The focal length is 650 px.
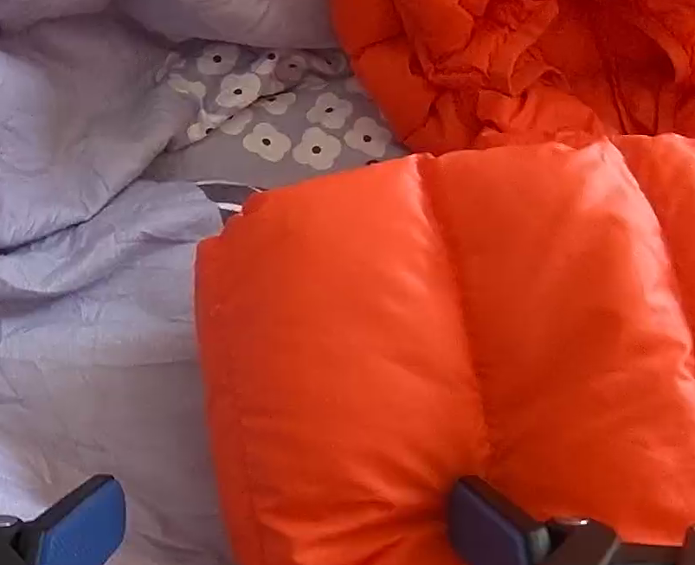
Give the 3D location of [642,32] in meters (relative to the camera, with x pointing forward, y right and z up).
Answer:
(0.277, 0.145, 0.125)

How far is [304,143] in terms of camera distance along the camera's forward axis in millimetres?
302

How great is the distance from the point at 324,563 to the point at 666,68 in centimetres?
28.1

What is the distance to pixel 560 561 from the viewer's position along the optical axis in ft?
0.279

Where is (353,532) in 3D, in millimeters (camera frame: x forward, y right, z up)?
(139, 2, -56)

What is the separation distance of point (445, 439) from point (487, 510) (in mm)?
29

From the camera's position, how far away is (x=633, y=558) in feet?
0.283

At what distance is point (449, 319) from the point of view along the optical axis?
15.5 cm

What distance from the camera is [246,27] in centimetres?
29.2

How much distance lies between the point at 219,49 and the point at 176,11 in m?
0.032

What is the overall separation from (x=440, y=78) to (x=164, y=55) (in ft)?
0.429

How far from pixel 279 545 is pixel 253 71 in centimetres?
23.5

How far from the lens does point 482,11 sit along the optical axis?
24.9 centimetres

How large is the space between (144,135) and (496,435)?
202 millimetres

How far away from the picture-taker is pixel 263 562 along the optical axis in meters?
0.142

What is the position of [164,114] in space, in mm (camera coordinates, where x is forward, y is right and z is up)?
(279, -81, 78)

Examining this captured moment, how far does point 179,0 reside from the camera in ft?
0.886

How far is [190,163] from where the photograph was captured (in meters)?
0.287
